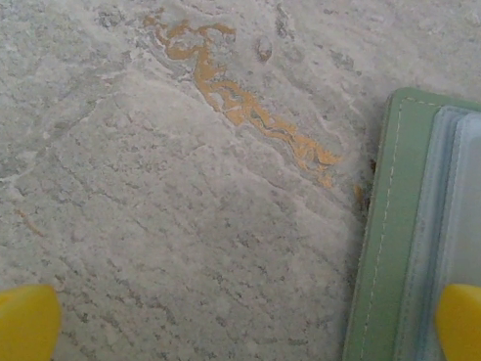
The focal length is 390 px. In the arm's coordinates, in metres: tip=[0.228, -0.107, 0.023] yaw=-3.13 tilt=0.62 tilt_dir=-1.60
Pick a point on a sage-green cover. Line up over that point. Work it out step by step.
Sage-green cover: at (412, 109)
Spot straight below the gripper: (246, 299)
Error right in the image ~ 0.046 m
Error up in the image ~ 0.051 m
Image right, in the arm's axes = (cos(yaw), sin(yaw)) = (cos(-3.13), sin(-3.13)) = (-1.000, -0.012)
Image up, in the arm's axes = (-sin(yaw), cos(yaw)) = (0.012, -1.000)
Move = error right * image right + error up * image up = 0.046 * (-1.000, -0.012) + 0.051 * (0.012, -1.000) = (-0.045, -0.052) m
New position = tip + move = (0.228, -0.107) + (-0.045, -0.052) = (0.183, -0.159) m
Length of the move = sqrt((-0.045)**2 + (-0.052)**2) = 0.069 m
Lined up to begin with (within 0.02 m)? 0.069 >= 0.02, so no
